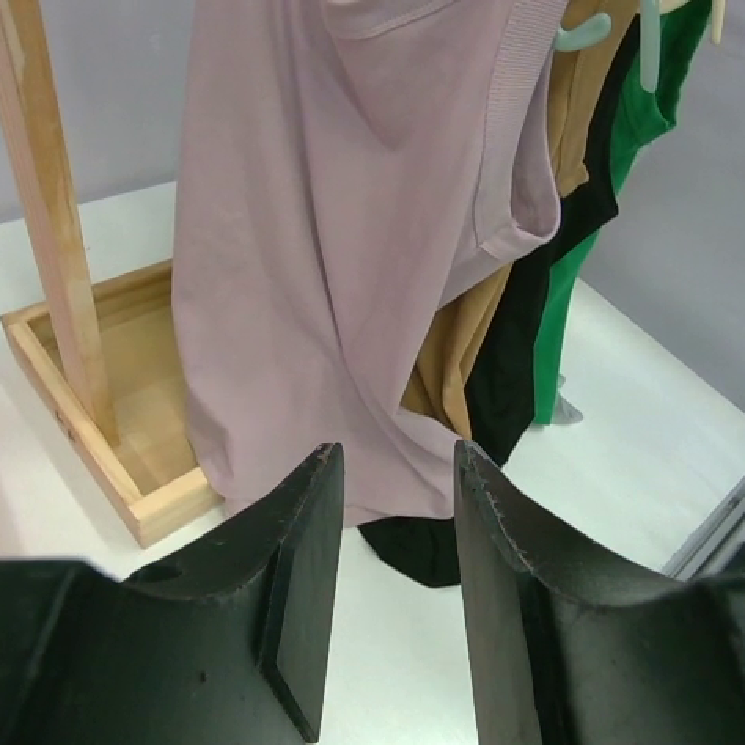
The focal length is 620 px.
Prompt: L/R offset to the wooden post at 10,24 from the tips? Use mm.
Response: Maybe 167 millimeters left.

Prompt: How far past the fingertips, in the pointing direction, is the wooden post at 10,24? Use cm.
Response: Something like 20.1 centimeters.

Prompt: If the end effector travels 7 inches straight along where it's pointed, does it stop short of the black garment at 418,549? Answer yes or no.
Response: No

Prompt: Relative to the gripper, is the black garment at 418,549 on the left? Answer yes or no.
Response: No

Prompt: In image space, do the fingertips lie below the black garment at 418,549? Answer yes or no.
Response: No.

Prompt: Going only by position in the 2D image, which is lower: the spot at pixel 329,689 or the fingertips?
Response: In the 2D image, the spot at pixel 329,689 appears lower than the fingertips.

